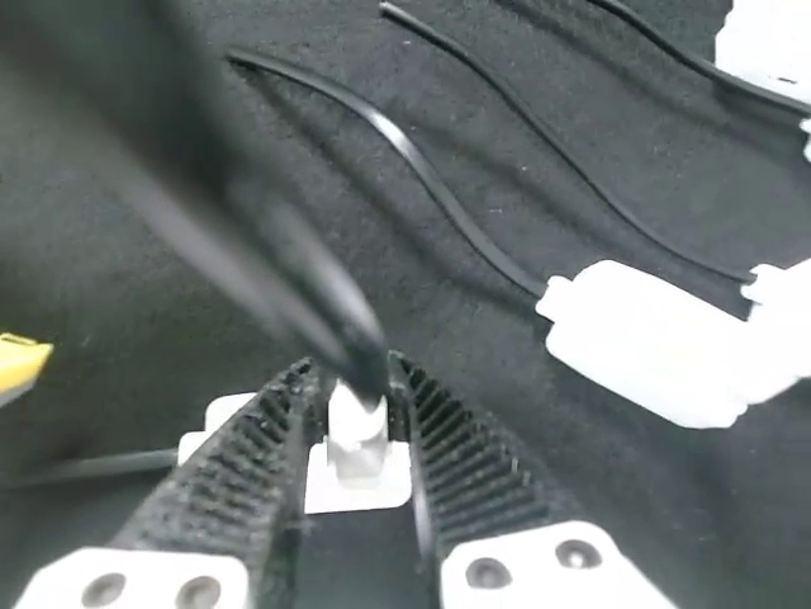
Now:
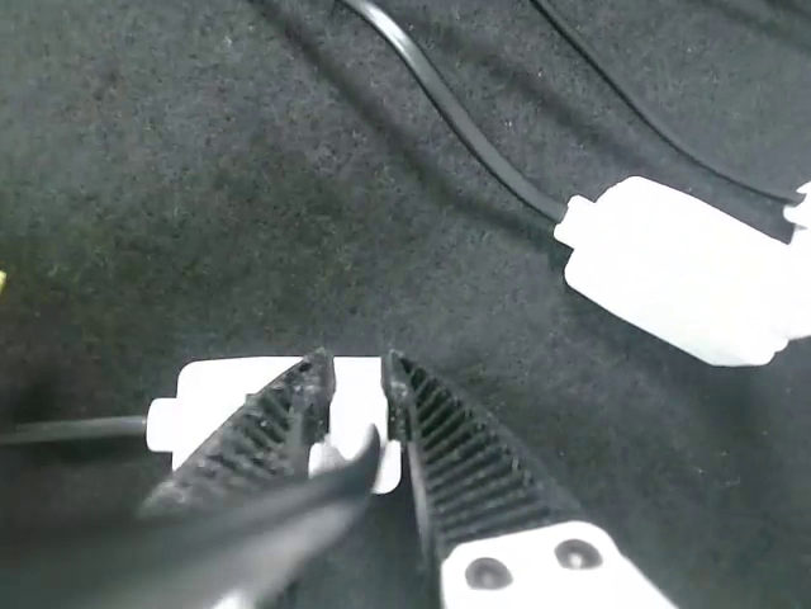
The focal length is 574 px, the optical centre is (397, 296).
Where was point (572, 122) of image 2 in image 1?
[553, 210]
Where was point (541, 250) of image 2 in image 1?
[527, 323]
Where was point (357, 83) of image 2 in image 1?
[366, 175]
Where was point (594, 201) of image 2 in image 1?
[572, 280]
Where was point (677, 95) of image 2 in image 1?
[645, 188]
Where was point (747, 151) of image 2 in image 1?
[708, 237]
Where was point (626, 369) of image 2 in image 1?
[606, 432]
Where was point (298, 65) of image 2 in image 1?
[315, 160]
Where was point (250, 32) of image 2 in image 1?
[271, 131]
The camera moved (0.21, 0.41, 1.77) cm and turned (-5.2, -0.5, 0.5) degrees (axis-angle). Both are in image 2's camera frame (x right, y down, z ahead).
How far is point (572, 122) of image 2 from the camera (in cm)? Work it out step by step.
In image 1: (553, 210)
Lens distortion: small
Corrected for the turn = (553, 210) rotated by (5.2, 0.5, -0.5) degrees = (560, 154)
Parallax in y = 154 - 122 = 32 px
Pixels from centre = 154 - 296 = -142 px
Depth = (focal length * move down - pixels from centre * move ahead) / parallax = (574 * 0.41 - (-142) * 1.77) / 32 = (235.34 - (-251.34)) / 32 = 486.68 / 32 = 15.2 cm
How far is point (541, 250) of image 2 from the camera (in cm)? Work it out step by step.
In image 1: (527, 323)
Lens distortion: small
Corrected for the turn = (527, 323) rotated by (5.2, 0.5, -0.5) degrees = (532, 270)
Parallax in y = 270 - 250 = 20 px
Pixels from centre = 270 - 296 = -26 px
Depth = (focal length * move down - pixels from centre * move ahead) / parallax = (574 * 0.41 - (-26) * 1.77) / 20 = (235.34 - (-46.02)) / 20 = 281.36 / 20 = 14.1 cm
